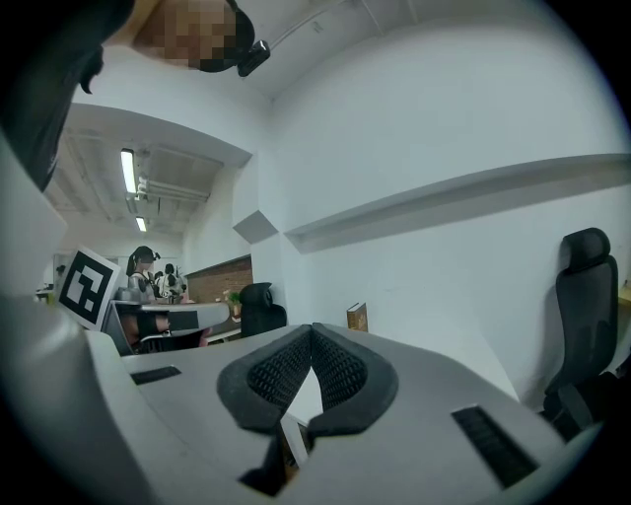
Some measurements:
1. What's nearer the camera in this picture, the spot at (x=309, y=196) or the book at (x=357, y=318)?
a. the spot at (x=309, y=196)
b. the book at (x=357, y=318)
b
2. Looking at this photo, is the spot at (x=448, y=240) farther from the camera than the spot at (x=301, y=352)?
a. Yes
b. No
a
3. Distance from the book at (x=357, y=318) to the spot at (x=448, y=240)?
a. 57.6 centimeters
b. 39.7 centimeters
a
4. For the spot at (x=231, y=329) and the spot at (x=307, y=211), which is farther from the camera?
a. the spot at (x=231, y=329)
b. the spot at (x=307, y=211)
a
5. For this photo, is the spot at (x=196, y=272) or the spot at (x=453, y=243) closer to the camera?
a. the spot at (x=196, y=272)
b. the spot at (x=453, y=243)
b
